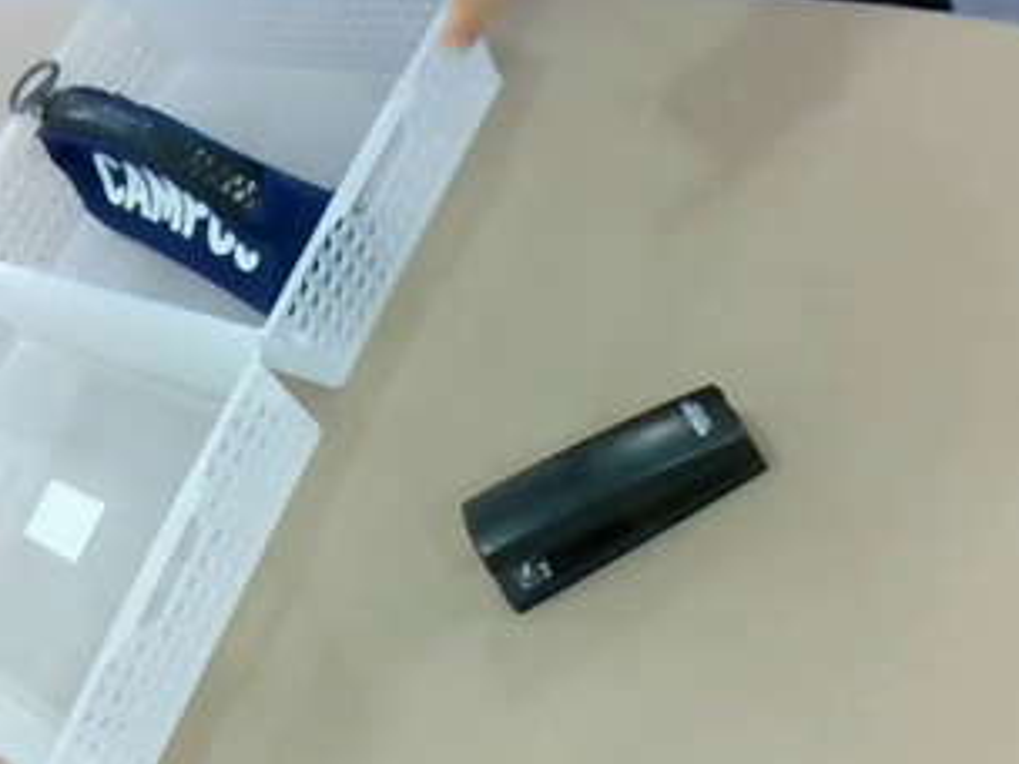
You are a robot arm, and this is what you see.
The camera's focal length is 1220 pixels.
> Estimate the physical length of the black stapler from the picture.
It measures roughly 11.1 centimeters.
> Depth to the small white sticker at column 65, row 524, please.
Around 64.6 centimeters.
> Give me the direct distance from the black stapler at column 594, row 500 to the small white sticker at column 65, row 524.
I'd say 32.3 centimeters.
